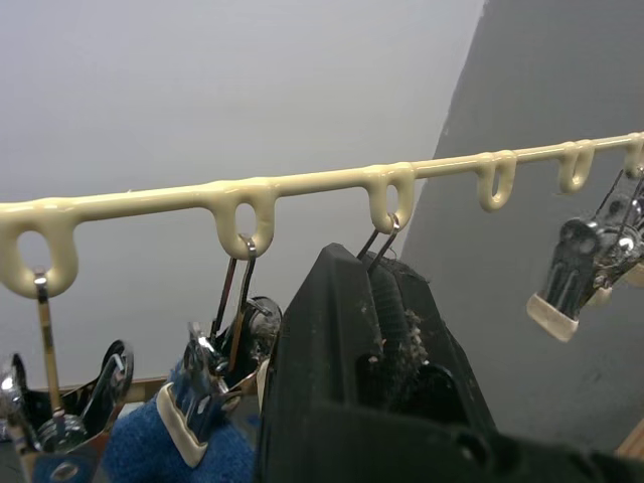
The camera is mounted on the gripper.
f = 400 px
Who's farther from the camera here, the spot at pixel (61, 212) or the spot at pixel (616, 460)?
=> The spot at pixel (61, 212)
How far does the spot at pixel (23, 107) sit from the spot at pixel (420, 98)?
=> 75.4 centimeters
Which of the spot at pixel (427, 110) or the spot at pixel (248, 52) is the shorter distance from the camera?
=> The spot at pixel (248, 52)
